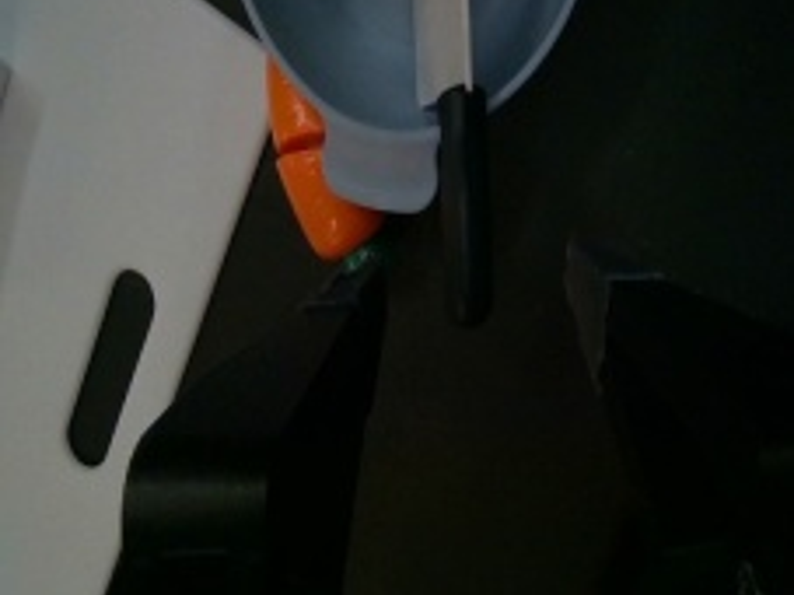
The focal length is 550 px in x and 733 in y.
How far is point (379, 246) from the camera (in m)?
0.234
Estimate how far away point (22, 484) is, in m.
0.269
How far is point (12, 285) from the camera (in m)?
0.255
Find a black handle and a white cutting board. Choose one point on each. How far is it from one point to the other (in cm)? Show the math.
Black handle: at (463, 190), depth ≈ 16.0 cm
White cutting board: at (131, 117), depth ≈ 23.9 cm
Gap across the image ≈ 14.6 cm
Depth gap = 23.9 - 16.0 = 7.9 cm
Distance = sqrt(gap across the image^2 + depth gap^2) = sqrt(14.6^2 + 7.9^2) = 16.6 cm
